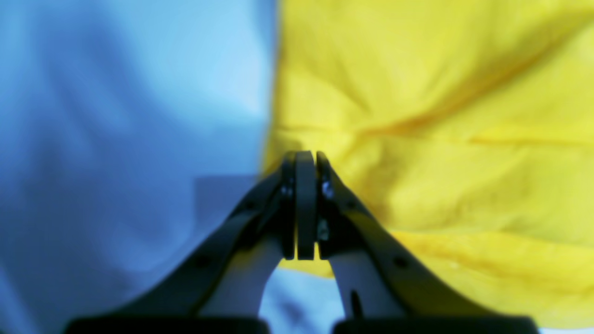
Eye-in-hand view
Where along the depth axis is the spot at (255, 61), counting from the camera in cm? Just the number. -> 15.0
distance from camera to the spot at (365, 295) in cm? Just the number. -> 6.9
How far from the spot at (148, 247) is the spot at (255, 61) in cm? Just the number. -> 14.3
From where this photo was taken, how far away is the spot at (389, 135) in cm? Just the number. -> 14.9
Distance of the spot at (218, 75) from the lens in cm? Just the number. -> 15.2
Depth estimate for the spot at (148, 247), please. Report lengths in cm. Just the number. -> 17.2
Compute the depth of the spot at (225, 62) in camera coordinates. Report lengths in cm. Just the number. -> 15.1
